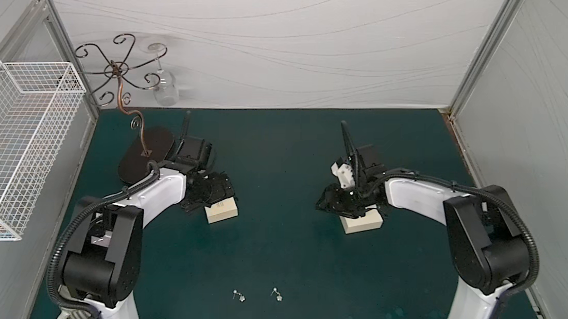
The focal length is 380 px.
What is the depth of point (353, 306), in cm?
84.6
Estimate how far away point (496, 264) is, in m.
0.509
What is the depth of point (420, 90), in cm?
121.0
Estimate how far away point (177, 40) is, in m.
1.063
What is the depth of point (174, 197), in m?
0.673
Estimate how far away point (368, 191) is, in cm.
75.8
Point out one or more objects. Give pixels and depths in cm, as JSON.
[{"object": "clear glass cup", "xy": [167, 92], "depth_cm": 101.5}, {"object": "black metal jewelry stand", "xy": [117, 69], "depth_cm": 88.4}]
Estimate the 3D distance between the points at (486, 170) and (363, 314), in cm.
62.8
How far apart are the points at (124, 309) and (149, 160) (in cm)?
58.7
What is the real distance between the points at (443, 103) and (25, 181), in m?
1.249
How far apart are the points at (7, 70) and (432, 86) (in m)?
1.169
